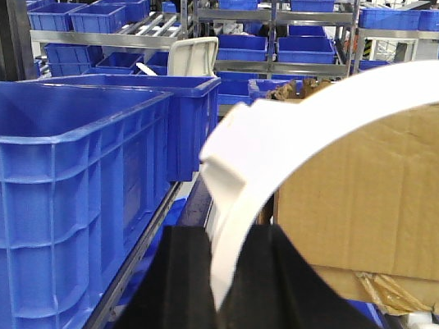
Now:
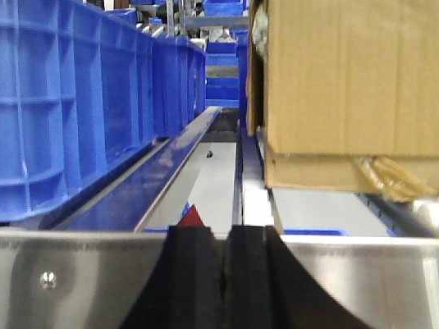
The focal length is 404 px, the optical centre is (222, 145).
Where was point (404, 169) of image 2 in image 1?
[401, 287]
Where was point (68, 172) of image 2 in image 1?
[91, 282]
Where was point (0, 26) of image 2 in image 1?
[39, 183]
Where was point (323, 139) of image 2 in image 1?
[328, 252]
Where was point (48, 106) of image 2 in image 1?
[77, 233]
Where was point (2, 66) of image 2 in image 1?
[39, 215]
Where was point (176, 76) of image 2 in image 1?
[190, 126]
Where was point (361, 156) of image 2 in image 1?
[362, 272]
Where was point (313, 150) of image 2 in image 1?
[318, 261]
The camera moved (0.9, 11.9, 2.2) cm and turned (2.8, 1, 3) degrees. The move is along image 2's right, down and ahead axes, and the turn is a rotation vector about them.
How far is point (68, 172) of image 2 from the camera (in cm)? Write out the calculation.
Match in image 1: (91, 282)
Lens distortion: small
Corrected for the turn = (91, 282) rotated by (-2.8, -1, -3) degrees = (89, 312)
Disparity in y = 312 - 172 = 140 px
Pixels from centre = 312 - 145 = 167 px
Depth = (focal length · move down - pixels from centre · move ahead) / disparity = (404 · 11.9 - 167 · 2.2) / 140 = (4807.6 - 367.4) / 140 = 4440.2 / 140 = 31.7 cm
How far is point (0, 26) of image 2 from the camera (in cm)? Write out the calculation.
Match in image 1: (39, 183)
Lens distortion: small
Corrected for the turn = (39, 183) rotated by (-2.8, -1, -3) degrees = (32, 213)
Disparity in y = 213 - 26 = 187 px
Pixels from centre = 213 - 145 = 68 px
Depth = (focal length · move down - pixels from centre · move ahead) / disparity = (404 · 11.9 - 68 · 2.2) / 187 = (4807.6 - 149.6) / 187 = 4658 / 187 = 24.9 cm
